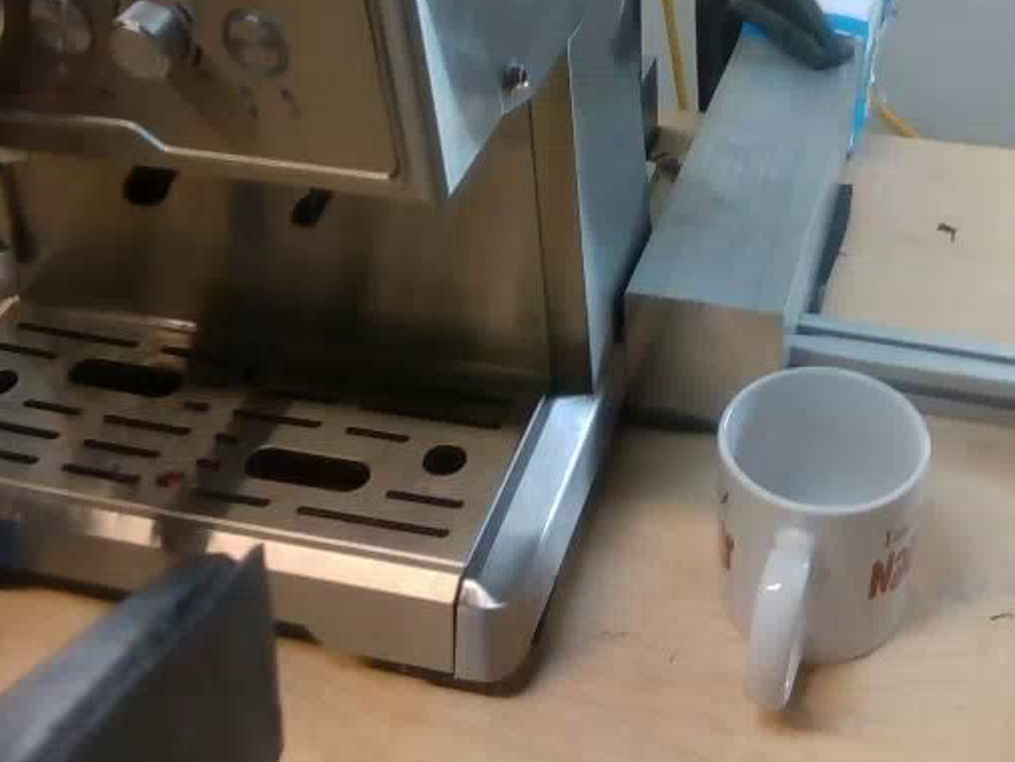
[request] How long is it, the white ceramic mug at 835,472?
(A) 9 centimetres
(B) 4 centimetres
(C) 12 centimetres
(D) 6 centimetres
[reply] C
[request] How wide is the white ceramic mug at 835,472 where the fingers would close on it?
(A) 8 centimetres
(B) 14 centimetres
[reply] A
